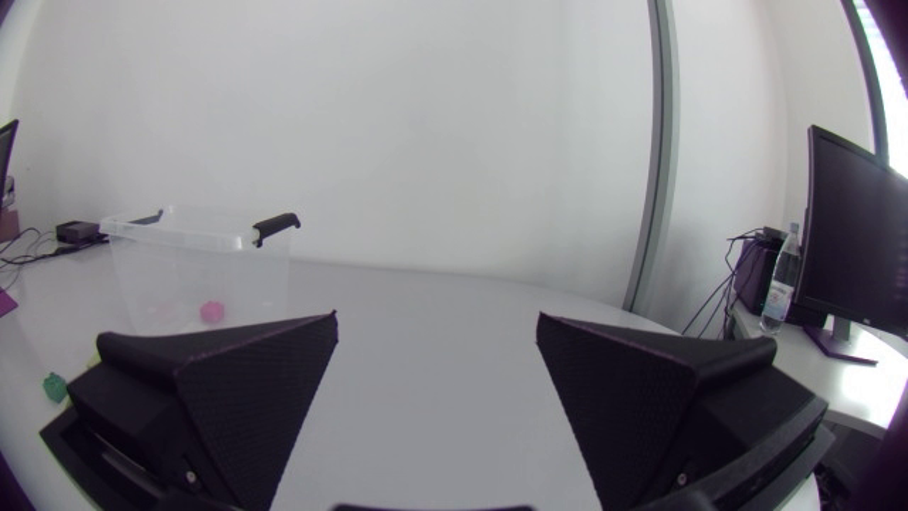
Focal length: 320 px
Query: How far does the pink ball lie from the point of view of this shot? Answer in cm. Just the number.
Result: 30.2
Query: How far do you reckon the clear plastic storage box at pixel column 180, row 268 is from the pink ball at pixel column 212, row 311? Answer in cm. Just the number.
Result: 6.3
